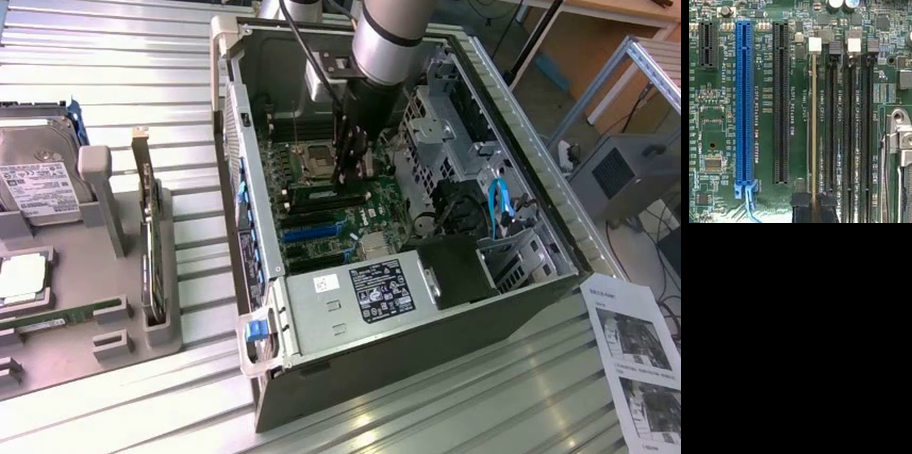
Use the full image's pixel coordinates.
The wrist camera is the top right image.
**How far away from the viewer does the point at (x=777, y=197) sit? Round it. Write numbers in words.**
twenty-one centimetres

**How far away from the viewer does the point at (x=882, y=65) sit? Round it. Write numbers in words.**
twenty centimetres

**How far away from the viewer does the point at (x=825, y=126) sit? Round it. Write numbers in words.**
twenty centimetres

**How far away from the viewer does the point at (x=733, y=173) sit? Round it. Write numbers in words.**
twenty-one centimetres

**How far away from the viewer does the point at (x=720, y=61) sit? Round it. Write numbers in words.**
twenty centimetres

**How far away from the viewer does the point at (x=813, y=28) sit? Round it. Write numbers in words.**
twenty centimetres

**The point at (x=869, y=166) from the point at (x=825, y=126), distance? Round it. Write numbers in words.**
three centimetres

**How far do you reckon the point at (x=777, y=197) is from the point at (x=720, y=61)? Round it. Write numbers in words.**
nine centimetres

